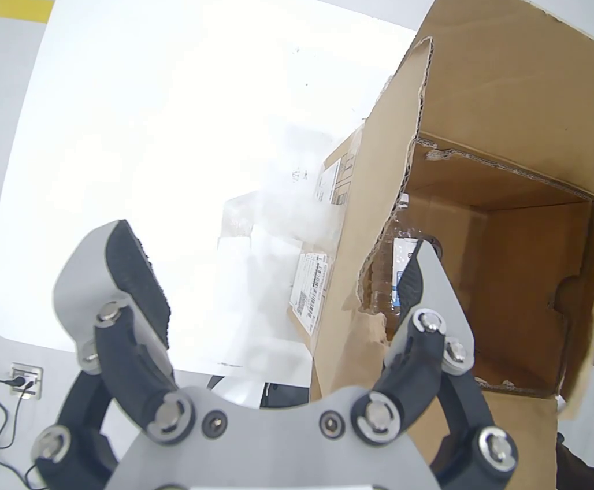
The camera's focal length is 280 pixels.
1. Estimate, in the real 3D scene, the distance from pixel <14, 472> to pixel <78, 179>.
Roughly 1284 millimetres
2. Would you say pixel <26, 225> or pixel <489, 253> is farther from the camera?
Pixel <489, 253>
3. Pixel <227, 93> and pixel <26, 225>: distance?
Roughly 342 millimetres
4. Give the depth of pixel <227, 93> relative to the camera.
Roughly 385 millimetres
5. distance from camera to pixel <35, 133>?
Roughly 336 millimetres
